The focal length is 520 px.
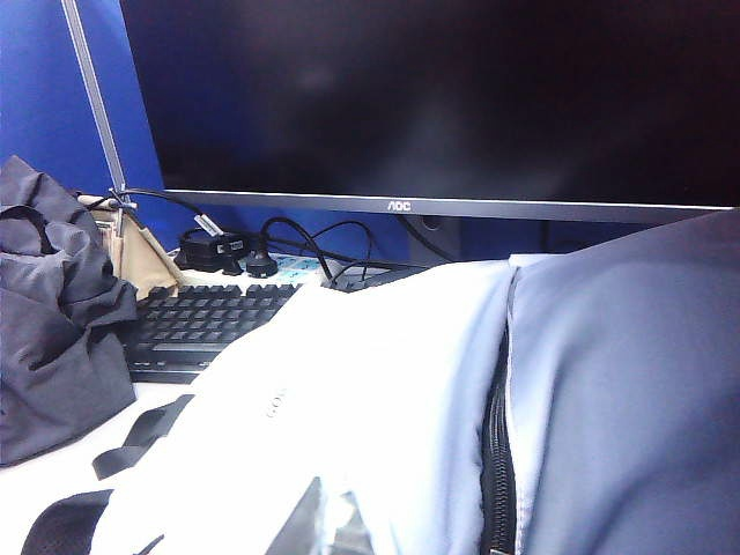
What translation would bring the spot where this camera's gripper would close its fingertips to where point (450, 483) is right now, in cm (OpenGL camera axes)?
(4.0, -5.2, -13.0)

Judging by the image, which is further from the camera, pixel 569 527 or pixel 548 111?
pixel 548 111

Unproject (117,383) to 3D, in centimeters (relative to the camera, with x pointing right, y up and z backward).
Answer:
(-23.3, -9.7, -47.5)

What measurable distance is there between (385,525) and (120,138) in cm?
72.6

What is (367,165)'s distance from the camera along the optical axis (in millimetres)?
515

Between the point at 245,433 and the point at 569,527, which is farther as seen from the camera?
the point at 245,433

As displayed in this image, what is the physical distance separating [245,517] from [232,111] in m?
0.408

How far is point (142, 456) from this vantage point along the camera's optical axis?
1.179 ft

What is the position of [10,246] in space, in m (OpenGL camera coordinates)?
(-0.340, 0.027, -0.490)

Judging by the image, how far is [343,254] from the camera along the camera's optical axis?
2.303 ft

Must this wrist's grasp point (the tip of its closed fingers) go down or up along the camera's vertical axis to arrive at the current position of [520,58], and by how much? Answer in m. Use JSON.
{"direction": "up", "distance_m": 0.208}

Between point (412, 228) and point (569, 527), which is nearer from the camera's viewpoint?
point (569, 527)

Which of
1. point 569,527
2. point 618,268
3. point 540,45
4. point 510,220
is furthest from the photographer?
point 510,220

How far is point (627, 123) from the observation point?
0.406 metres

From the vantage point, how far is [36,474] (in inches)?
16.29

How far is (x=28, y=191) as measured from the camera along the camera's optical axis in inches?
21.17

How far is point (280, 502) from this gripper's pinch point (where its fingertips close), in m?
0.189

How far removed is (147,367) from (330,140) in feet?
0.922

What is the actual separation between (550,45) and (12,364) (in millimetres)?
484

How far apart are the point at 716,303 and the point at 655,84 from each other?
213 millimetres

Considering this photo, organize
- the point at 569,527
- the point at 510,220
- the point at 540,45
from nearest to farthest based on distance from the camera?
1. the point at 569,527
2. the point at 540,45
3. the point at 510,220

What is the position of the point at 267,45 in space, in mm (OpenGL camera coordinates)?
(-102, 215, -493)

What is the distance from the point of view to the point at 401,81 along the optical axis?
0.463m

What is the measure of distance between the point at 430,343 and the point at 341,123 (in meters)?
0.271

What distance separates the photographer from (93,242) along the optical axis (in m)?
0.502

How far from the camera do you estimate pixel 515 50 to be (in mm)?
415

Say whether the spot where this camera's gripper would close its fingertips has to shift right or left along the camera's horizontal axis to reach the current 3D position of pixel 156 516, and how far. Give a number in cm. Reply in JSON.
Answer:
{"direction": "left", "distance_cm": 11.2}
